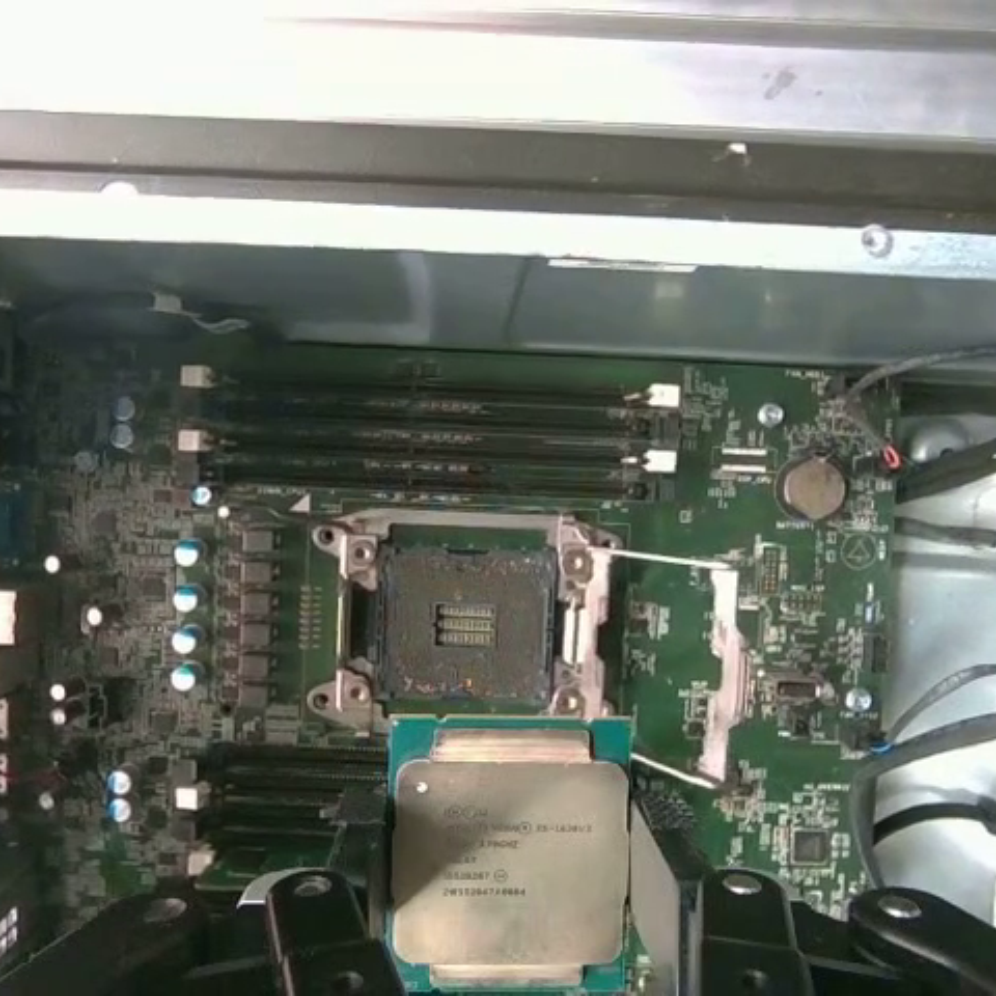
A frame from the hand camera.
Q1. If a function returns true when its first argument is farther from the camera, does `check(the socket, the cpu)` return true? Answer in JSON.
A1. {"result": "yes"}

Q2. A laser rangefinder at the camera fires one pulse that strikes both the cpu and the socket. Does the reflection off the cpu come back later? Answer in JSON.
A2. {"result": "no"}

